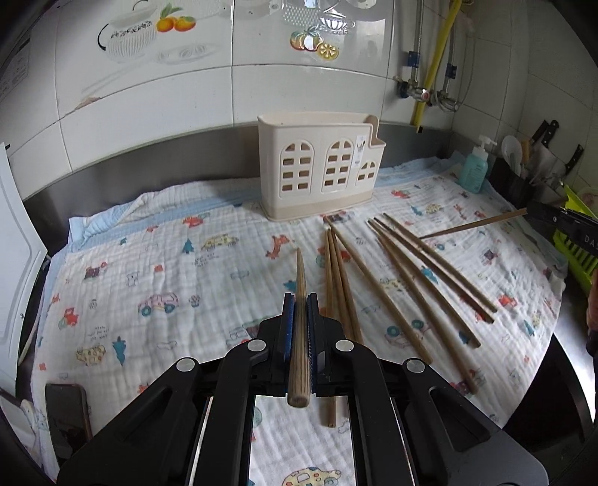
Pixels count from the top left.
Operator: Out of point (338, 238) and point (395, 375), which is closer in?
Robot: Point (395, 375).
Operator: Point (314, 215) — depth, in m?
Robot: Approximately 0.35 meters.
Operator: How far into the scene is point (402, 100), counting from the camera, in m?
Robot: Approximately 0.45 meters.
Operator: Quick one: depth of point (249, 271), in m?
Robot: Approximately 0.26 meters.
Operator: distance camera point (421, 128)
[m]
Robot: Approximately 0.49 meters.
